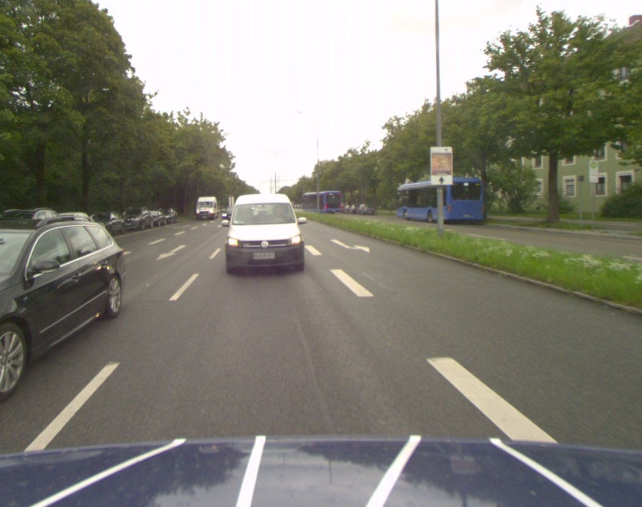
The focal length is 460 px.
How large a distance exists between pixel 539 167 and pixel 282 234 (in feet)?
148

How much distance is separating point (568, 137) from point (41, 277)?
25.0 metres

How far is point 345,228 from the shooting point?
1006 inches

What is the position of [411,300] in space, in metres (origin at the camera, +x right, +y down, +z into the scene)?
(1.43, 0.74, 7.88)

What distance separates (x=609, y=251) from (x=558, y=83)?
1382 cm

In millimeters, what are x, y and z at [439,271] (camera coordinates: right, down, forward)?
(2605, 364, 10900)

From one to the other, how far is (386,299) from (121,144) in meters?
18.3

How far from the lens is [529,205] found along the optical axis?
4493cm

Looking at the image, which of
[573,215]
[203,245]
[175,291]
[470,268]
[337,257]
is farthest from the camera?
[573,215]

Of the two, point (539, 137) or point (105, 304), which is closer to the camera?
point (105, 304)

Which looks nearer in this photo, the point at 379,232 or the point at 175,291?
the point at 175,291

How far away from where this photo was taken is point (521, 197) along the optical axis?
45.5 meters

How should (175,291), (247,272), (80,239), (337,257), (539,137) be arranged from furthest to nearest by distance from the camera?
1. (539,137)
2. (337,257)
3. (247,272)
4. (175,291)
5. (80,239)

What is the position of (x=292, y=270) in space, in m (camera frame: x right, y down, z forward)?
(-0.77, 0.39, 11.35)

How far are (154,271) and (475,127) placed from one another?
977 inches

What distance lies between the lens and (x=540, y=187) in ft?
147

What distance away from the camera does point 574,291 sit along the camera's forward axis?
7.47 m

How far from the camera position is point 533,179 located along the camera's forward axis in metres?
44.7

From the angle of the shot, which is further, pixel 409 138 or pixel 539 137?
pixel 409 138

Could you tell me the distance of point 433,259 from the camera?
1248cm

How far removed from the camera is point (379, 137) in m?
52.4

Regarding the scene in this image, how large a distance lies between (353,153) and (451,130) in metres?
44.3

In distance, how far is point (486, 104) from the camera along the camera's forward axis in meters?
29.4
